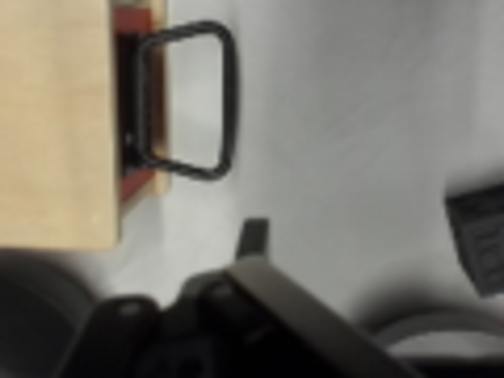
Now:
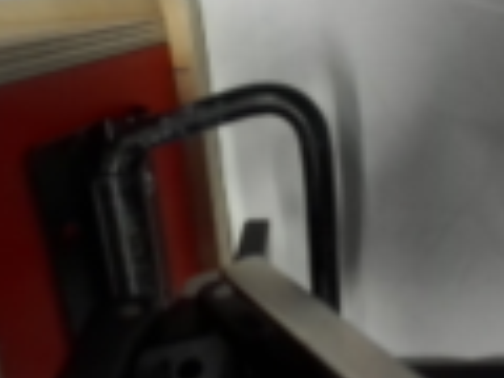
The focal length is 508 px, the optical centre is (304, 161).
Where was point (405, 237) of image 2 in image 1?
[258, 111]
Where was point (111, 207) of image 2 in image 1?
[139, 67]
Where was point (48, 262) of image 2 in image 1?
[119, 81]
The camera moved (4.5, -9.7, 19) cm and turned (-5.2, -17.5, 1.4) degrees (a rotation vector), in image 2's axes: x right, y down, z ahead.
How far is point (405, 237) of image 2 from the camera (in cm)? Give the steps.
Same point in image 1: (258, 111)
Lens distortion: small
Without the rotation = (258, 111) rotated by (5.2, 17.5, -1.4) degrees = (414, 61)
Parallax in y = 61 - 237 = -176 px
Pixels from centre = 61 - 161 = -100 px
Depth = (focal length * move down - pixels from centre * move ahead) / parallax = (508 * (-9.7) - (-100) * 19) / (-176) = (-4927.6 - (-1900)) / (-176) = -3027.6 / (-176) = 17.2 cm
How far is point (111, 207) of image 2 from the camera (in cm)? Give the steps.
Same point in image 1: (139, 67)
Lens distortion: small
Without the rotation = (139, 67) rotated by (5.2, 17.5, -1.4) degrees = (295, 26)
Parallax in x = 295 - 111 = 184 px
Pixels from centre = 295 - 304 = -9 px
Depth = (focal length * move right - pixels from centre * move ahead) / parallax = (508 * 4.5 - (-9) * 19) / 184 = (2286 - (-171)) / 184 = 2457 / 184 = 13.4 cm
